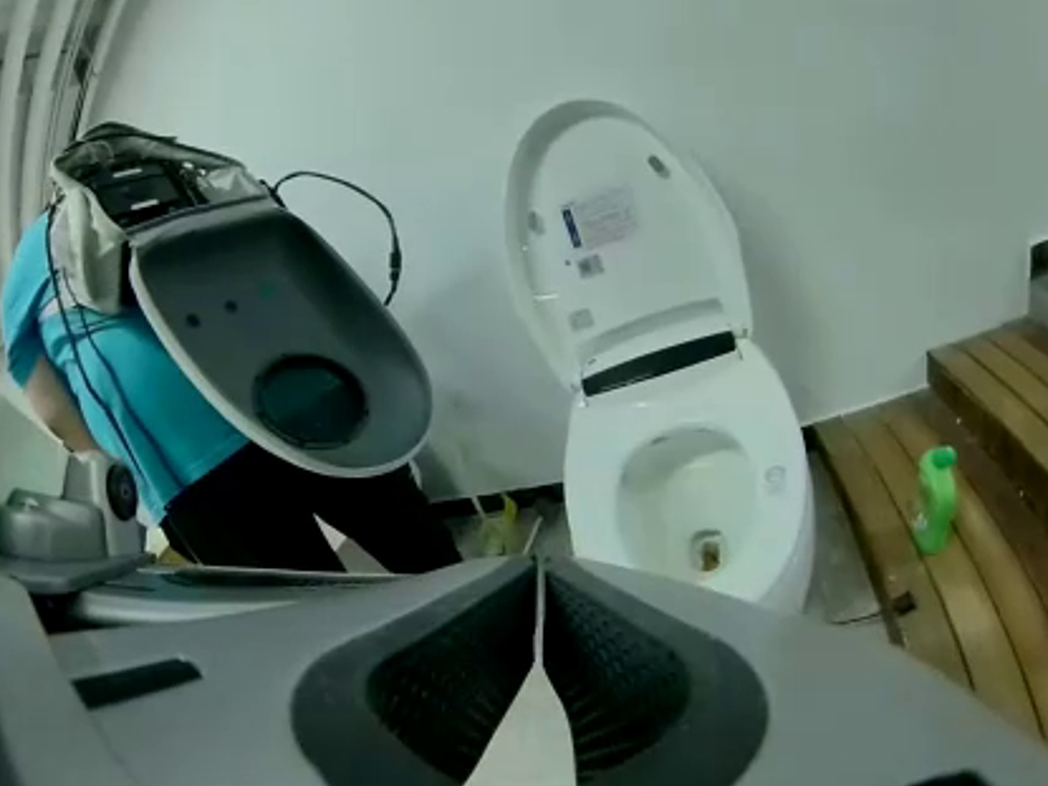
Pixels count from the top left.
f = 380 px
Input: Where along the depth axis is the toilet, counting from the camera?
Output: 65.1 cm
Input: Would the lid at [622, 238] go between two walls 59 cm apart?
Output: yes
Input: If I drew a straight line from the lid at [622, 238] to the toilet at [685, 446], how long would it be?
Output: 40.2 cm
